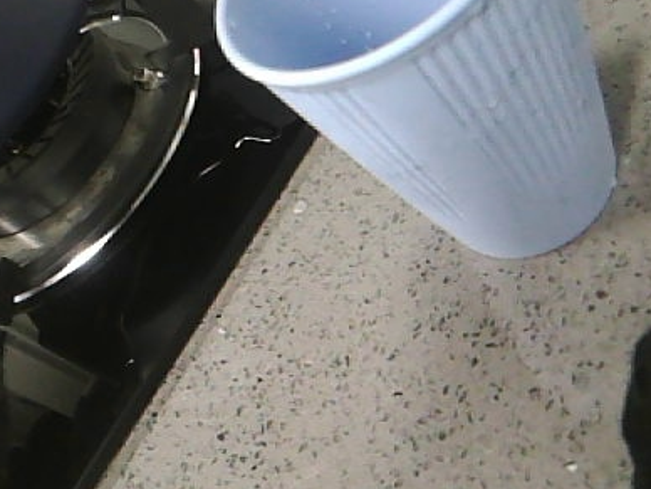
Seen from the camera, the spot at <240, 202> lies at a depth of 13 in.
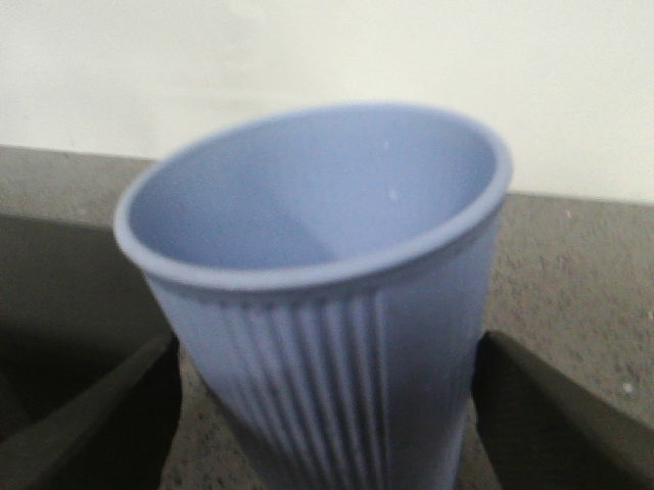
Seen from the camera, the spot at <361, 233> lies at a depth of 5 in.
